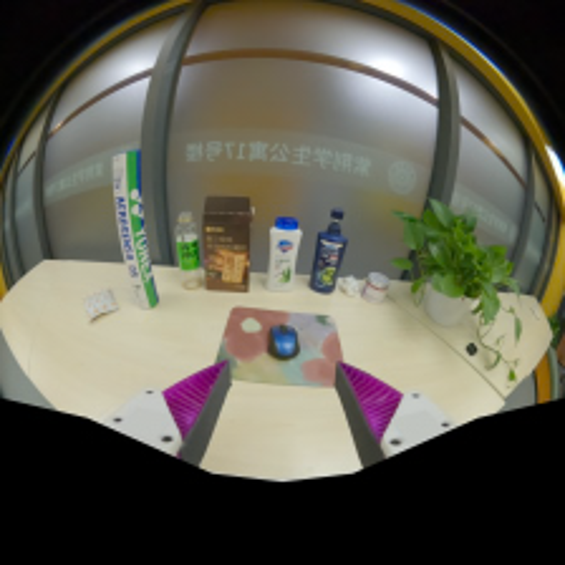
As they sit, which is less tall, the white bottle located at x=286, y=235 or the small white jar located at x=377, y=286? The small white jar.
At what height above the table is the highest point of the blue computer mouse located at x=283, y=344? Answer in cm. 3.9 cm.
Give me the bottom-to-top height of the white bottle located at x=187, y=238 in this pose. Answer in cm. 20.0 cm.
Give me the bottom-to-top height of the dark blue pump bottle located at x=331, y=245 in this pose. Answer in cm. 17.9 cm.
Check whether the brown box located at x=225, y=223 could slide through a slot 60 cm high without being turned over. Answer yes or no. Yes.
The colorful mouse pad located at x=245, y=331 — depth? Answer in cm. 47.5 cm.
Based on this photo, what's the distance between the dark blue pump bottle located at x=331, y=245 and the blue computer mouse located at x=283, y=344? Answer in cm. 27.8 cm.
